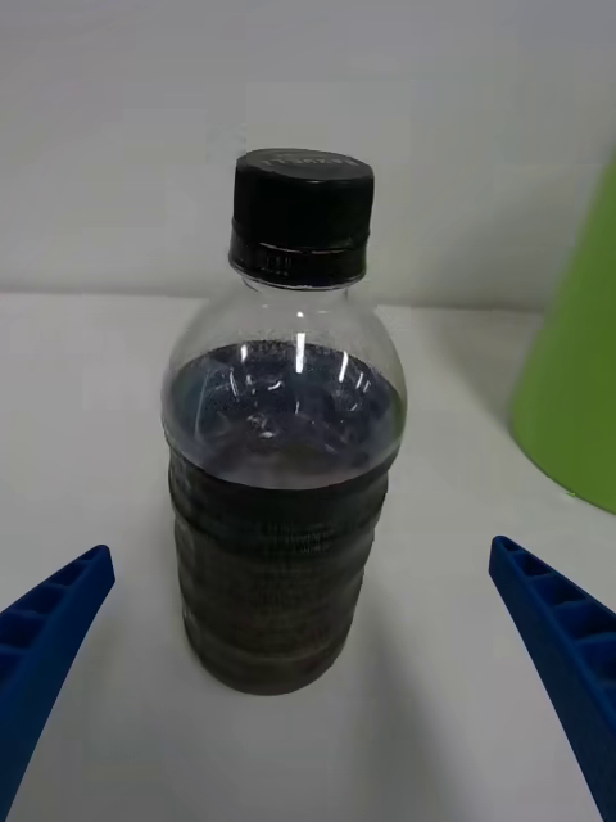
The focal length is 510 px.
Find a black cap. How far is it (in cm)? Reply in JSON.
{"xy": [302, 195], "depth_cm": 9.9}
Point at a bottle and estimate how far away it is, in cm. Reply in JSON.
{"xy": [284, 482], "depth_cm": 12.3}
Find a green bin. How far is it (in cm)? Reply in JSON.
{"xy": [573, 385], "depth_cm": 28.1}
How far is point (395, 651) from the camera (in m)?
0.21
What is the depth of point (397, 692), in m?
0.20
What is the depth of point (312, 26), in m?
0.35
